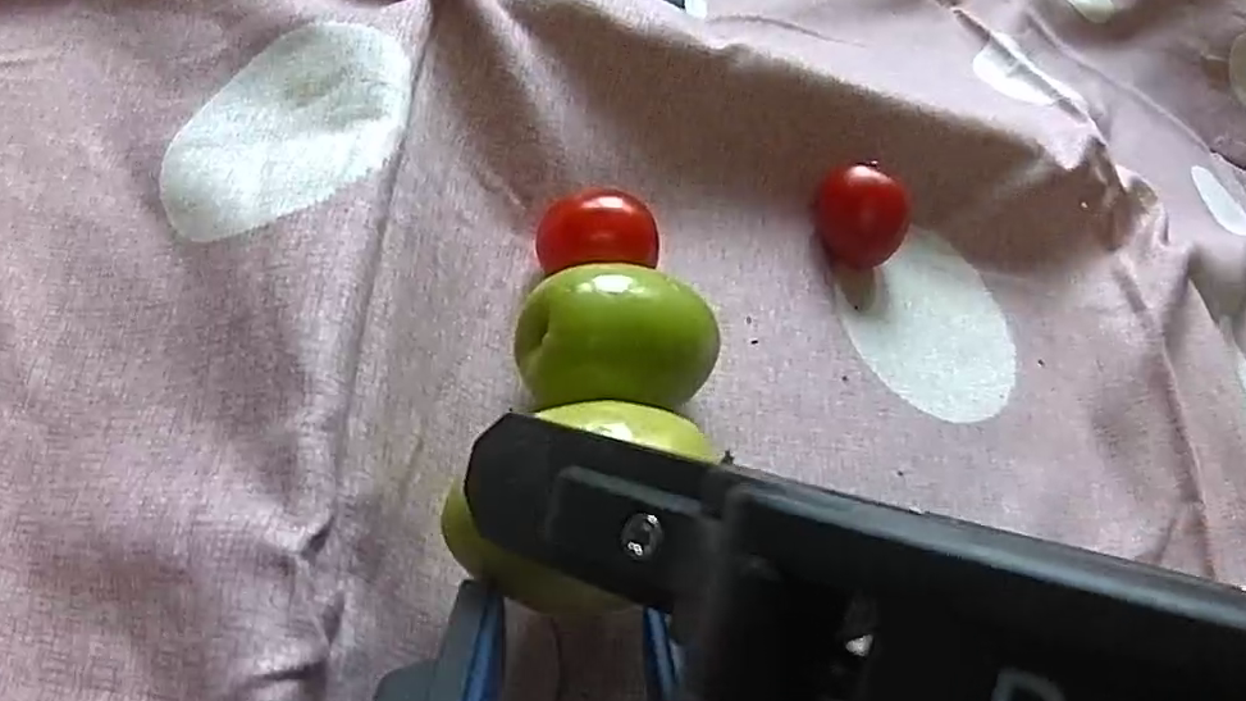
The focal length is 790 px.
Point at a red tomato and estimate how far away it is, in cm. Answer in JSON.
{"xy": [592, 228], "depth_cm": 16.9}
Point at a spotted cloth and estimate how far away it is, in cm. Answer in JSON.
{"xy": [37, 355], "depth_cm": 13.8}
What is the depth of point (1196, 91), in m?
0.40
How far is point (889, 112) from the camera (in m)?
0.22
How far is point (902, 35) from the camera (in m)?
0.30
